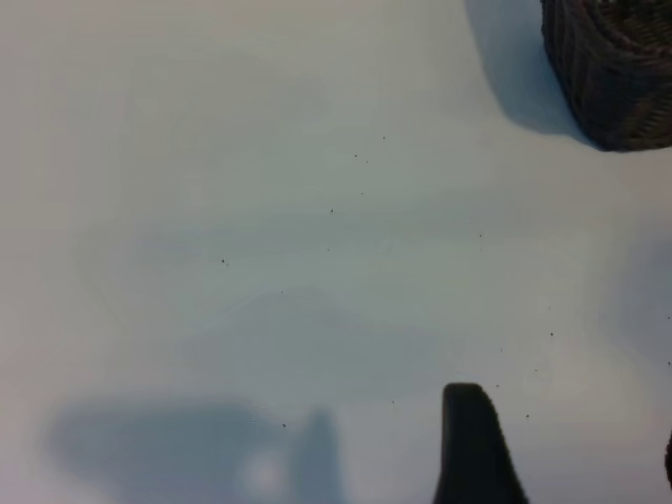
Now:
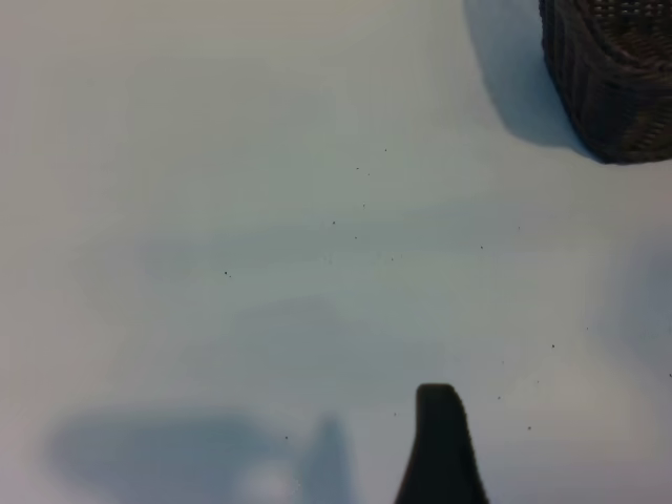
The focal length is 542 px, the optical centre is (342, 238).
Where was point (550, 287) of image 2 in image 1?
[550, 276]
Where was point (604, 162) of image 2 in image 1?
[604, 149]
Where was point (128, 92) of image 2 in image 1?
[123, 81]
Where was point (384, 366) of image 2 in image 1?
[383, 356]
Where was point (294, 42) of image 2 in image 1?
[291, 29]
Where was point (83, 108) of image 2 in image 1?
[77, 97]
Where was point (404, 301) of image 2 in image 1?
[403, 291]
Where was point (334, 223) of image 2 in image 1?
[332, 212]
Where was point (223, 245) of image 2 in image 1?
[219, 235]
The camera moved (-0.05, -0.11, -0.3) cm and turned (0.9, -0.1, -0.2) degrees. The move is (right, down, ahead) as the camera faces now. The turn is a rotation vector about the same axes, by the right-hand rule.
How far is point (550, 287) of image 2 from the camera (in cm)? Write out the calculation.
Same point in image 1: (550, 276)
Lens distortion: small
Without the rotation = (550, 276) rotated by (-0.9, 0.1, 0.2) degrees = (551, 285)
Parallax in y = 285 - 287 = -2 px, too small to triangulate
Depth ≈ 33.1 cm
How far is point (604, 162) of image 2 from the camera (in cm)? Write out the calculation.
Same point in image 1: (604, 149)
Lens distortion: small
Without the rotation = (604, 149) rotated by (-0.9, 0.1, 0.2) degrees = (605, 159)
Parallax in y = 159 - 162 = -3 px, too small to triangulate
Depth ≈ 38.6 cm
